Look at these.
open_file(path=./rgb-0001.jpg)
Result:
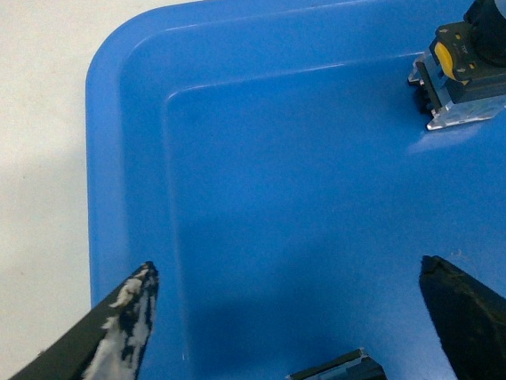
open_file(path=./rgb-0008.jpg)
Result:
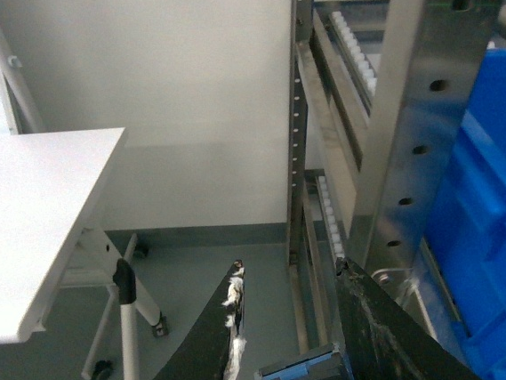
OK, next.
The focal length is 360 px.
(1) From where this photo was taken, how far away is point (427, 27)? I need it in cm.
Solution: 21
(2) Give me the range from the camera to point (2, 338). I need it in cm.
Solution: 41
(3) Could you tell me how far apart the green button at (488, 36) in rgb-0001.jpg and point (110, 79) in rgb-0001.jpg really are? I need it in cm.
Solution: 14
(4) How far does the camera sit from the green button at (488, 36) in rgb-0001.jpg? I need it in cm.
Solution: 12
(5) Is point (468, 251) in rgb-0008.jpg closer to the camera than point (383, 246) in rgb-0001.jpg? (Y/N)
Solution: N
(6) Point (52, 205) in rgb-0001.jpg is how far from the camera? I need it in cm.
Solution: 16
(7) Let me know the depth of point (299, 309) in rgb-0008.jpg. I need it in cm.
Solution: 112
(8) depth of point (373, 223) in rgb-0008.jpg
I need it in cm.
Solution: 31
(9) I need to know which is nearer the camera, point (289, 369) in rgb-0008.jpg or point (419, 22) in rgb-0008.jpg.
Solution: point (289, 369) in rgb-0008.jpg
